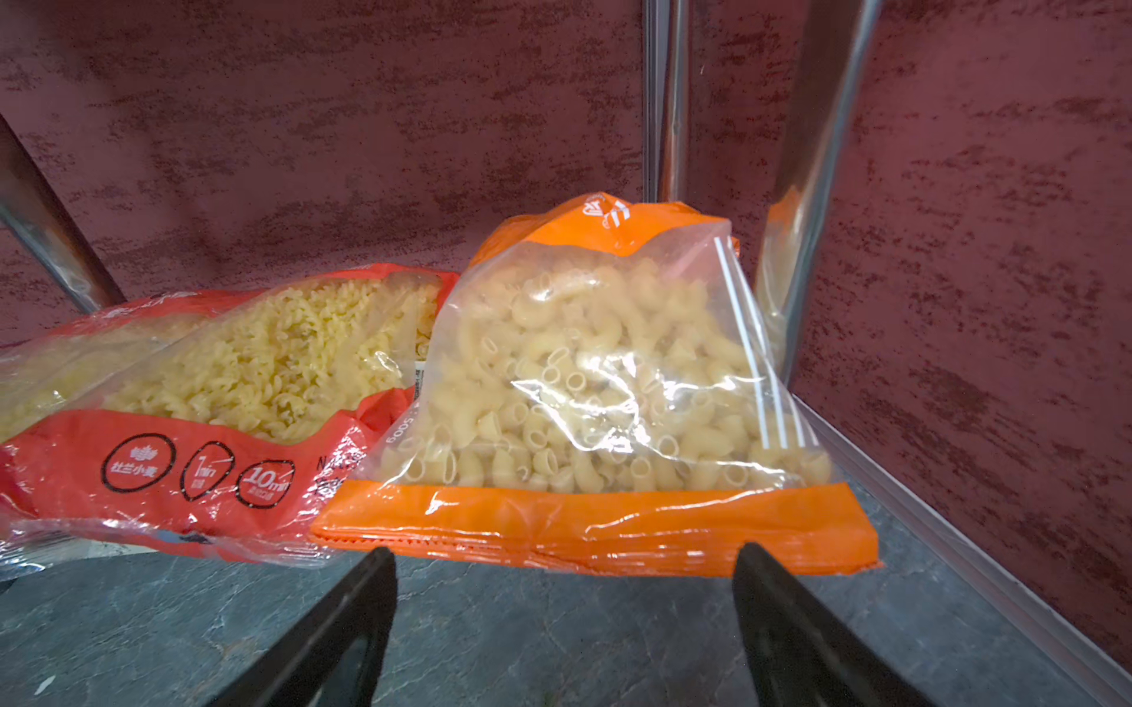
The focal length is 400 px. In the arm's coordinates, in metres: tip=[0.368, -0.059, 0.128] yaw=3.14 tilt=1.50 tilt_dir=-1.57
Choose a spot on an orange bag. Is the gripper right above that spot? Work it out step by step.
Orange bag: at (599, 374)
Spot straight below the gripper: below the picture
Gap right in the picture ≈ 0.018 m
Gap up in the picture ≈ 0.074 m
Picture right, in the arm's axes = (cos(yaw), sin(yaw)) = (cos(3.14), sin(3.14)) = (-1.000, 0.002)
Picture up, in the arm's axes = (-sin(yaw), cos(yaw)) = (-0.002, -1.000)
Move = gap right · picture right + gap up · picture up = 0.018 · (-1.000, 0.002) + 0.074 · (-0.002, -1.000) = (-0.018, -0.074) m
Target = tip + move = (0.368, -0.059) + (-0.018, -0.074) = (0.350, -0.133) m
Length of the move = √((-0.018)² + (-0.074)²) = 0.076 m
Lined up (within 0.02 m)? 0.076 ≥ 0.02, so no
